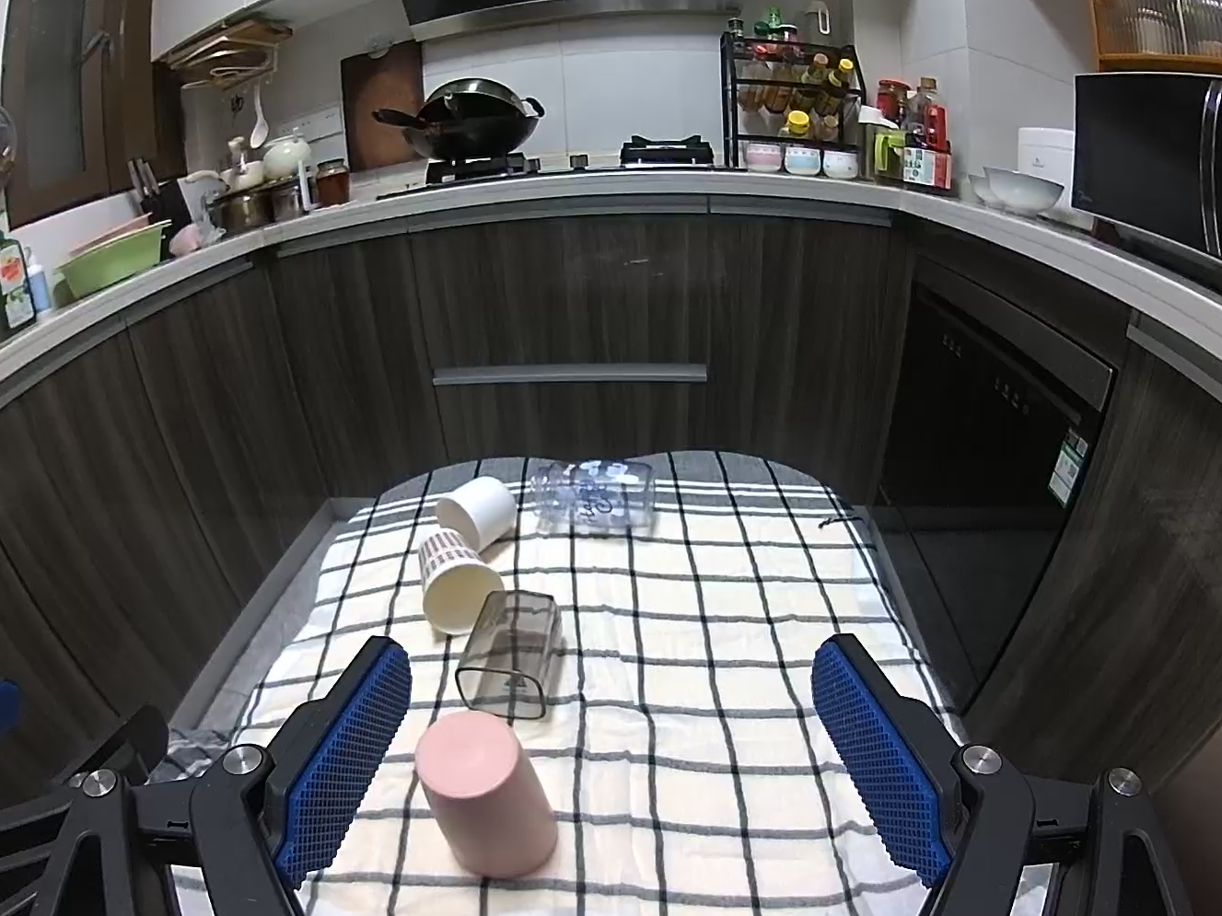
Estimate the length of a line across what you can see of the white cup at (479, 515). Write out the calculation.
Physical span ~ 6.4 cm
Opposite edges: (458, 488), (497, 537)
Span in the image = sqrt((497 - 458)**2 + (537 - 488)**2) = 63 px
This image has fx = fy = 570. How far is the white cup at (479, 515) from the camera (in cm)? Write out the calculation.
Distance from the camera = focal length * physical span / span in the image = 570 * 6.4 / 63 = 57.9 cm
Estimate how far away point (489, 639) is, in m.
0.42
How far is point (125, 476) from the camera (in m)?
0.73
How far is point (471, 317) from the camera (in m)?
1.13
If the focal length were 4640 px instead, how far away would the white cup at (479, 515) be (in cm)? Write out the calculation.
Distance from the camera = focal length * physical span / span in the image = 4640 * 6.4 / 63 = 471.4 cm
